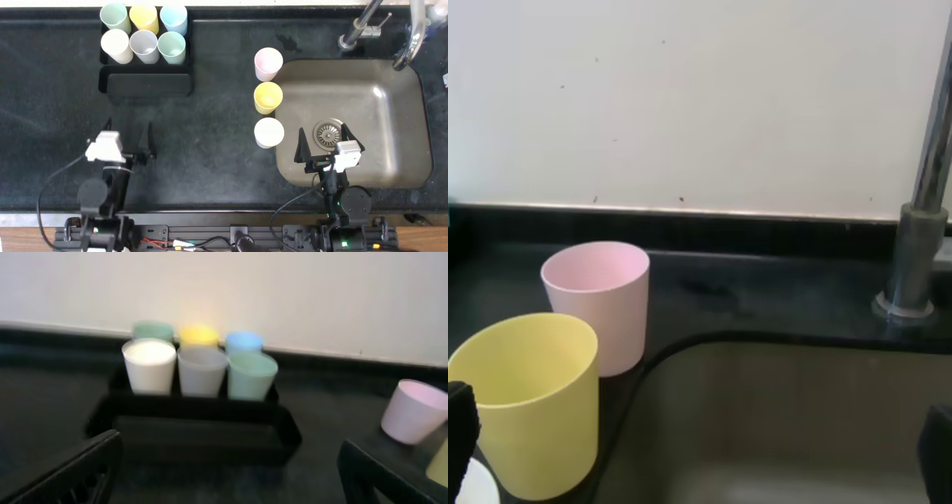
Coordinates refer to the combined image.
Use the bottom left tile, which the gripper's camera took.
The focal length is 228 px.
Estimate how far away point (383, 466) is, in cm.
6.7
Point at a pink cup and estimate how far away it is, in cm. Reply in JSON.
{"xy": [416, 409], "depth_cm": 33.0}
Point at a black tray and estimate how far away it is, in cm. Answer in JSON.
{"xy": [196, 430], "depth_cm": 33.0}
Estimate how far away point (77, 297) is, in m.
0.427
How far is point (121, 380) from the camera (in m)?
0.359
